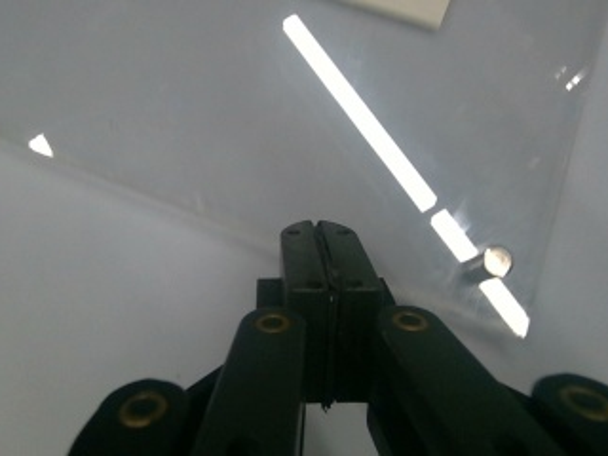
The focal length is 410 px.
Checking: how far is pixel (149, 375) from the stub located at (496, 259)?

around 104 millimeters

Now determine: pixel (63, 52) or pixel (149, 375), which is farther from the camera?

pixel (63, 52)

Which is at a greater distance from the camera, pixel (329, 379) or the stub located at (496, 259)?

the stub located at (496, 259)

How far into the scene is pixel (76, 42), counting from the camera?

around 140 millimeters

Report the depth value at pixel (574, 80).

around 137 millimeters

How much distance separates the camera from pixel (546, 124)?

around 133 millimeters

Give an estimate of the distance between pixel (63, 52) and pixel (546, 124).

around 162 millimeters

